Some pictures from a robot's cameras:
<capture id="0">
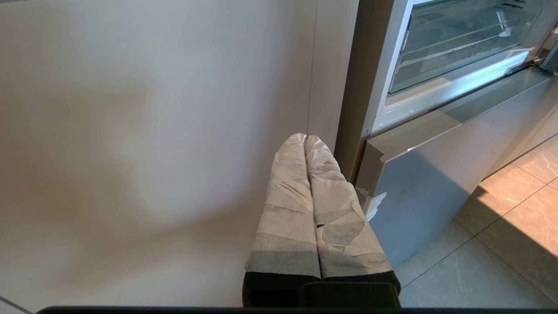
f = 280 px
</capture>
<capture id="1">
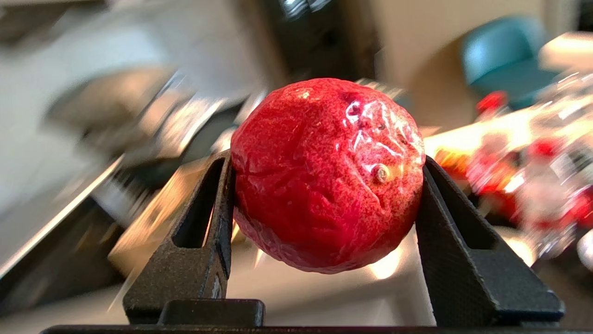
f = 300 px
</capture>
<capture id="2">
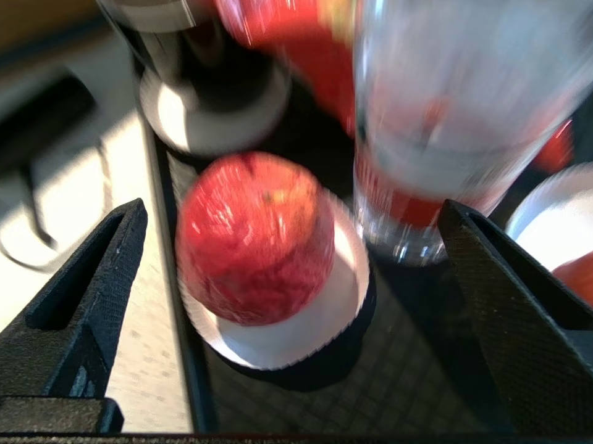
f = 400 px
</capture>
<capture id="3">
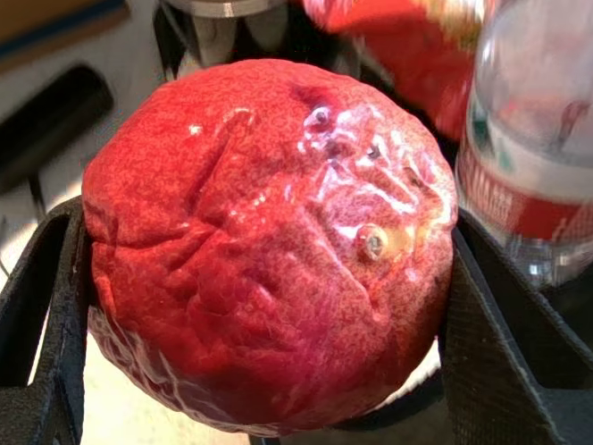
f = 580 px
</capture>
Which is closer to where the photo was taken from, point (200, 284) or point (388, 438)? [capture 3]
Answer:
point (200, 284)
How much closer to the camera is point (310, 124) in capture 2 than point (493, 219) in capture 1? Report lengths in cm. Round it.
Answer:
32
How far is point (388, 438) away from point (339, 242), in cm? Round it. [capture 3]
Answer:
21
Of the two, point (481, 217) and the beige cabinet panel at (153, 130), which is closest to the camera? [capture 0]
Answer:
beige cabinet panel at (153, 130)
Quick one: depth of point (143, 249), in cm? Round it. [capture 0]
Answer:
39
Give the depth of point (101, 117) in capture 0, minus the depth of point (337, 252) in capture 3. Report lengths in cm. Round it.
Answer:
18
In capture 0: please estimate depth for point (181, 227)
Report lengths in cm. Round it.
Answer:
41
